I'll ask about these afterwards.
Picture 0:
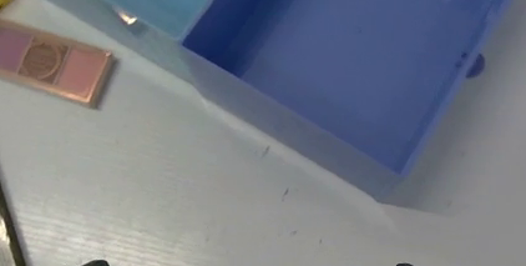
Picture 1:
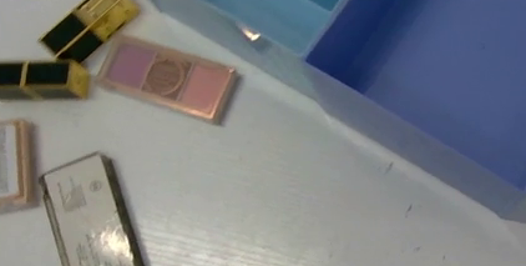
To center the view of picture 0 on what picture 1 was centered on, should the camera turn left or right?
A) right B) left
B
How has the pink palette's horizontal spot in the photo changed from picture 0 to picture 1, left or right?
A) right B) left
A
